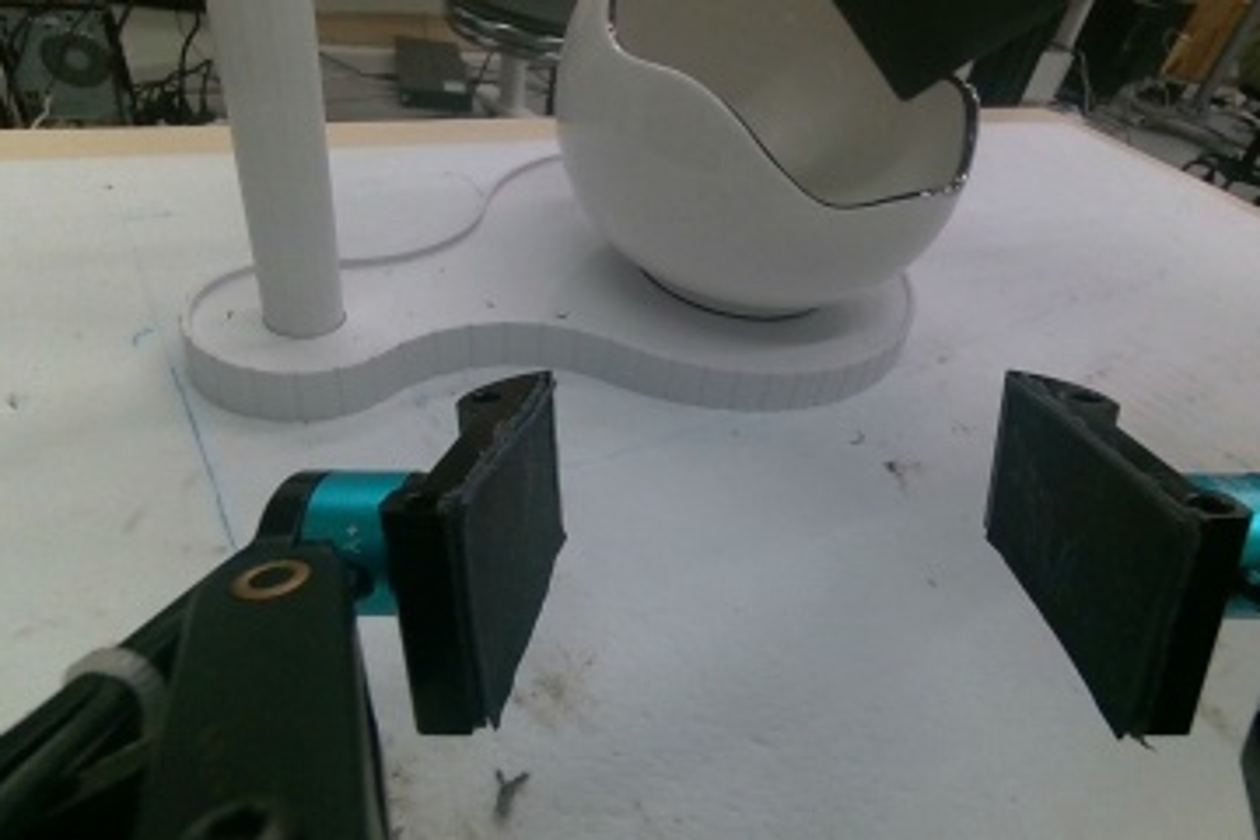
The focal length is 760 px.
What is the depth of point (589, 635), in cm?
16.9
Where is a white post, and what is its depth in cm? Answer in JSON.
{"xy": [264, 33], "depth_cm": 16.0}
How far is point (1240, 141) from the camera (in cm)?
257.4
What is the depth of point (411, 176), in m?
0.294
